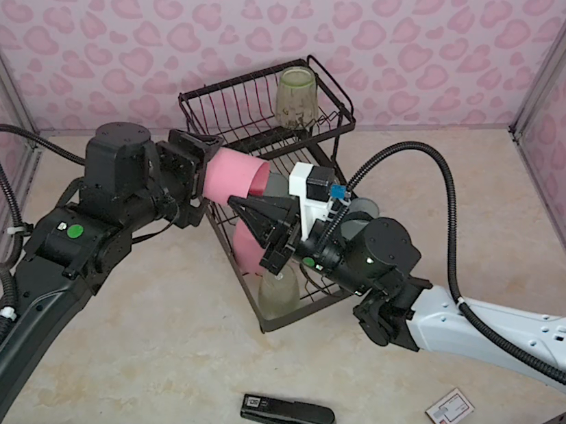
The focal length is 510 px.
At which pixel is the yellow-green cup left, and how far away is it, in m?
(297, 86), 0.912 m
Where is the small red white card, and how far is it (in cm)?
(453, 407), 82.2 cm
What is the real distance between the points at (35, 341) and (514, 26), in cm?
105.3
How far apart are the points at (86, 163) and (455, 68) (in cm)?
90.9
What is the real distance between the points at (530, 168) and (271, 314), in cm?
75.5
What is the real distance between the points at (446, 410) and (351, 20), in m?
0.737
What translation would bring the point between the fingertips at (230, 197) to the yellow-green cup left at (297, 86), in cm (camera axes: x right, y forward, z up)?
10.9, 25.2, 18.6
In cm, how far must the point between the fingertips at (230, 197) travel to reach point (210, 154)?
6.4
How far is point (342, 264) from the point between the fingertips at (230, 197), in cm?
16.3
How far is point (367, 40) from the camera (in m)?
1.084
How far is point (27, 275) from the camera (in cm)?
47.5
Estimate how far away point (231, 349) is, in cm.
89.6
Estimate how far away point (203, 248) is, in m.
1.022
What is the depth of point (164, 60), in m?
1.114
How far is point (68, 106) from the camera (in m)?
1.210
